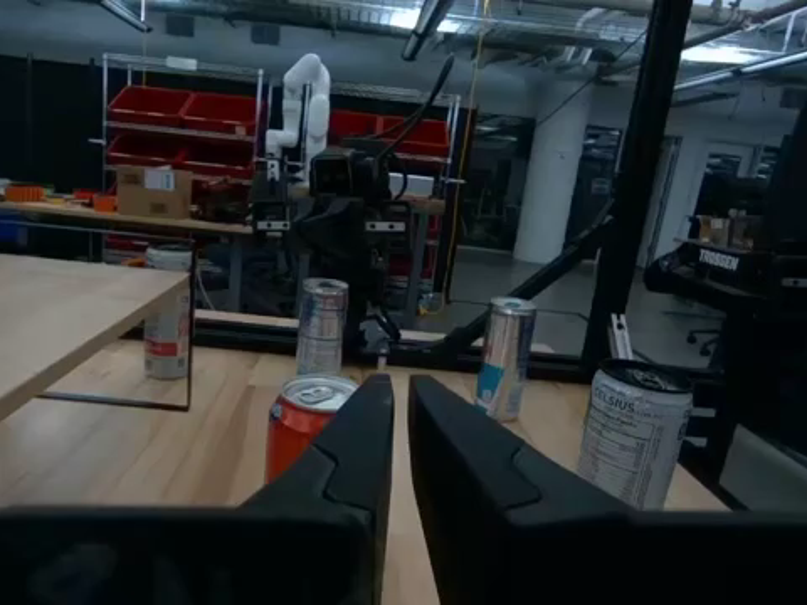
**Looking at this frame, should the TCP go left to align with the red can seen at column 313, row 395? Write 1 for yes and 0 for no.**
1

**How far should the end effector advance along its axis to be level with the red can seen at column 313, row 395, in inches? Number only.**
8.2

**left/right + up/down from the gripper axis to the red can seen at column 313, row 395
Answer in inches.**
1.4 to the left, 4.5 down

